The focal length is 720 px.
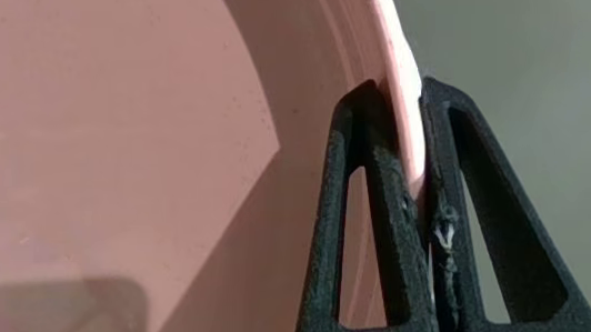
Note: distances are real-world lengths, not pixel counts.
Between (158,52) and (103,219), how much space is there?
4.9 cm

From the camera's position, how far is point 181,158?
0.584 feet

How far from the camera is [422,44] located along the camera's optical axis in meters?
0.352

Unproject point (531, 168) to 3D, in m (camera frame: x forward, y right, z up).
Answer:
(0.337, 0.112, -0.001)

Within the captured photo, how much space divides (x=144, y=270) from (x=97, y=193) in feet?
0.077

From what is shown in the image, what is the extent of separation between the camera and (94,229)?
19.7 centimetres

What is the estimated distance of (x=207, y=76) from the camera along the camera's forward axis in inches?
6.63

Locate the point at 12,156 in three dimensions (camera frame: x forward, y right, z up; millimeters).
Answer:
(203, -75, 3)

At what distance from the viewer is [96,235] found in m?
0.198

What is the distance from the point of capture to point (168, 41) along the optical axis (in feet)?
0.562

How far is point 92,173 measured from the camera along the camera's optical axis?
0.192 meters

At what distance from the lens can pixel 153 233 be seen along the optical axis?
0.187m

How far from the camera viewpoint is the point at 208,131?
172mm

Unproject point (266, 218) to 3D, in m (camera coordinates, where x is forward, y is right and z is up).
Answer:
(0.166, -0.006, -0.011)
